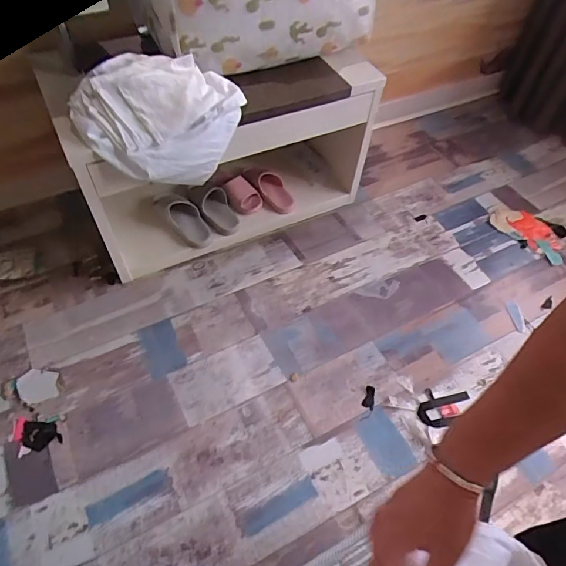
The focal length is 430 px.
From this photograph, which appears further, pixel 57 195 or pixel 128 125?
pixel 57 195

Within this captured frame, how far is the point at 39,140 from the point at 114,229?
0.296m

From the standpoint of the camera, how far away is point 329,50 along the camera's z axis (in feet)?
3.993

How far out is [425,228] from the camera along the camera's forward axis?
1.557 m

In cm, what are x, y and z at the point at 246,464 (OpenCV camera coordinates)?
(-8.8, 44.2, 105.6)

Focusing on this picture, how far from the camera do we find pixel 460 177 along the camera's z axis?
5.679 feet

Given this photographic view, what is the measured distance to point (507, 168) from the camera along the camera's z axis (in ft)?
5.772

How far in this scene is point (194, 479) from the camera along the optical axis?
1.026 meters

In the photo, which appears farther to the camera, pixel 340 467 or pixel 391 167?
pixel 391 167

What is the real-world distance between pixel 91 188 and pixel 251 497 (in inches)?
32.14

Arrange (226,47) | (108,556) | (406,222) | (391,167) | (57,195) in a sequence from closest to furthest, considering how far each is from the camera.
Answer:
(108,556) < (226,47) < (57,195) < (406,222) < (391,167)

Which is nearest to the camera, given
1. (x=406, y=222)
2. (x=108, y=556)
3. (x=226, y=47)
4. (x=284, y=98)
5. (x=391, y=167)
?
(x=108, y=556)

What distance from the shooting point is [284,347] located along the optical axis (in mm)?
1241

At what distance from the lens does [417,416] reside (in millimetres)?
1140

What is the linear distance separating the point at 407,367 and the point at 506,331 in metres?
0.346

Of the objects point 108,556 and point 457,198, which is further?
point 457,198

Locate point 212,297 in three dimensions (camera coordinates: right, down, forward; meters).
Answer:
(-0.217, 0.046, 1.326)

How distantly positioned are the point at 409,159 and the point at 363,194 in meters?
0.297

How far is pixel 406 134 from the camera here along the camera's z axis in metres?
1.808

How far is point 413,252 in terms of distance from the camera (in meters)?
1.487

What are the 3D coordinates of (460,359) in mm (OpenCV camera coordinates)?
(517, 223, 1259)

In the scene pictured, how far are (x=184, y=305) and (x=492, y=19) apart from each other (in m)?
1.551

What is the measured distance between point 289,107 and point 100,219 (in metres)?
0.578
